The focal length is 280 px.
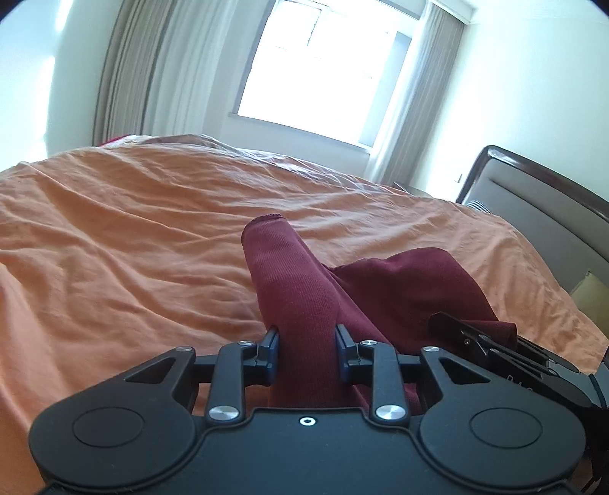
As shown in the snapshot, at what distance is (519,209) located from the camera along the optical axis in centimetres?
129.1

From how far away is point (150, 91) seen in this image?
1934 millimetres

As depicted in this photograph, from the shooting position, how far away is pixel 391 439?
0.167 feet

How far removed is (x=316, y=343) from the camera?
13.3 cm

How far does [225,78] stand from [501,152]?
2.309m

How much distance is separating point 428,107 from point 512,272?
2.452 m

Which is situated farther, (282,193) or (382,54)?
(382,54)

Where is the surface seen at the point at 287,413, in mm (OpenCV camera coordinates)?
(-5, 36, 62)

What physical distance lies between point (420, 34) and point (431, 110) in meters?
0.832

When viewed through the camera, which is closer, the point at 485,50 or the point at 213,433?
the point at 213,433

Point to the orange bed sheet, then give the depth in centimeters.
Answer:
(133,229), 35.5 centimeters

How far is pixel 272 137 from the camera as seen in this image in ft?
8.249

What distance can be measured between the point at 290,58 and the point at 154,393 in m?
3.425

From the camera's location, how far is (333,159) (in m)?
2.741

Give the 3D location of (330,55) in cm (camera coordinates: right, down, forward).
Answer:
(25.9, -238.6, 264.2)

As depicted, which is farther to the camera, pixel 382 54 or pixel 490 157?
pixel 382 54

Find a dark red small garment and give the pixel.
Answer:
(305, 289)

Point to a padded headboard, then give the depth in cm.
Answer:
(541, 213), 114.2 cm

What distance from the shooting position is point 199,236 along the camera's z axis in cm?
39.8

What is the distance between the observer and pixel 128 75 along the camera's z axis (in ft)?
5.708
